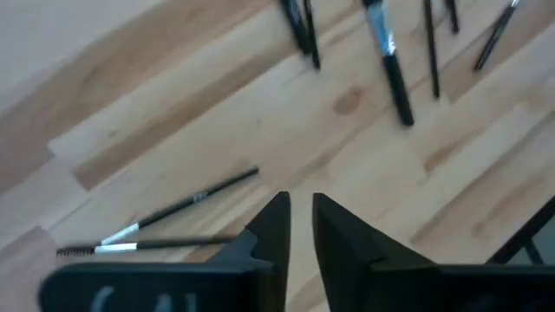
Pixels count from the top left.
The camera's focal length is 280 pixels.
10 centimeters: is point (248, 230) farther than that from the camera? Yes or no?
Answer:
No
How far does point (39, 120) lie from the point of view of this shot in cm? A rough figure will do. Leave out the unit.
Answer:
20
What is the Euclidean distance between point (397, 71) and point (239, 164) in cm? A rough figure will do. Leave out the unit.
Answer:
17
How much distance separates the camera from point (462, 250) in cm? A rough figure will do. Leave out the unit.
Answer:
32
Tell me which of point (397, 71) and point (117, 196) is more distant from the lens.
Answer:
point (397, 71)
